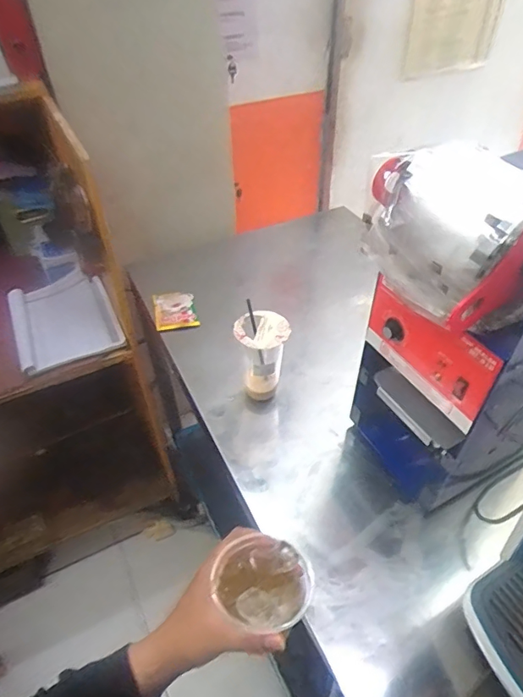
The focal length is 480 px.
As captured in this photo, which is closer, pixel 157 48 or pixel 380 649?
pixel 380 649

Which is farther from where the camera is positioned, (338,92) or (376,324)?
(338,92)

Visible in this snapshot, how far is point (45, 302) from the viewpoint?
1.13 metres

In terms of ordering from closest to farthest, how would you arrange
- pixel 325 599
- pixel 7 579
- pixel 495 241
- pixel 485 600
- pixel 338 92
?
1. pixel 495 241
2. pixel 485 600
3. pixel 325 599
4. pixel 7 579
5. pixel 338 92

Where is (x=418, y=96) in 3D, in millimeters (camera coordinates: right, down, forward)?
(559, -897, 1695)

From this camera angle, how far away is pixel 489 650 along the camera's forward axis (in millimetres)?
530

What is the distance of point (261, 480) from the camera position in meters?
0.76

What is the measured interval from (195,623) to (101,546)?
1.19m

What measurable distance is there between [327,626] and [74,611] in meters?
1.14

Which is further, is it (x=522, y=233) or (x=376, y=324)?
(x=376, y=324)

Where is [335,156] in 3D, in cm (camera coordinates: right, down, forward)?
(26.4, -68.2, 169.4)

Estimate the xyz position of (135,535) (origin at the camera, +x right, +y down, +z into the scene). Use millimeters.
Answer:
(-392, 585, 1486)

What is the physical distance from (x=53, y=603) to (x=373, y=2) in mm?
2025

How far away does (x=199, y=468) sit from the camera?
1.53 meters

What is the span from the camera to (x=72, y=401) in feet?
5.02

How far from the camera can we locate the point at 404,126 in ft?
5.72

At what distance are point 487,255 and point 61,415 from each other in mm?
1437

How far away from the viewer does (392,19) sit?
1479 mm

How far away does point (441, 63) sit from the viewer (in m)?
1.65

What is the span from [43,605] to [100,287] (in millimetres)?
999

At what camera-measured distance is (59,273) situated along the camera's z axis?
1.12 m

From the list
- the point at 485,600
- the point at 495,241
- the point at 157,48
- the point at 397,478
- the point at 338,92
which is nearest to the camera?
the point at 495,241

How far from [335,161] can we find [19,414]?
1.35m
